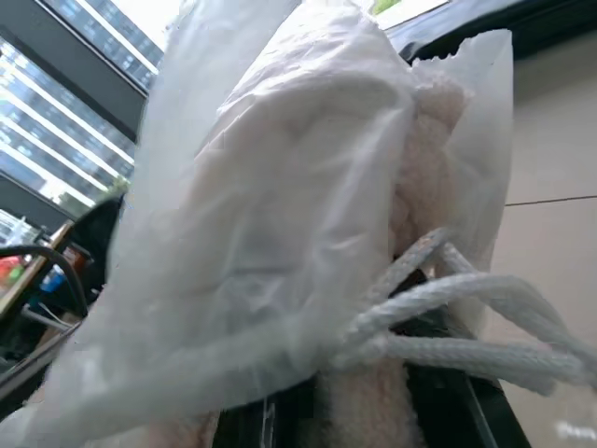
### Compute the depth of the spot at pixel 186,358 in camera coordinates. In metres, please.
0.06 m.

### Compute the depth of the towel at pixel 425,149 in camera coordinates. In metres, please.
0.08 m.

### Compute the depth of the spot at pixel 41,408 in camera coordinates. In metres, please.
0.07 m.

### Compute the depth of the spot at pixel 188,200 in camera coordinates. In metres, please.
0.08 m.

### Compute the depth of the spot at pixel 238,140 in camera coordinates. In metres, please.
0.08 m.

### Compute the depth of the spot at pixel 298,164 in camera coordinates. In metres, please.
0.08 m.

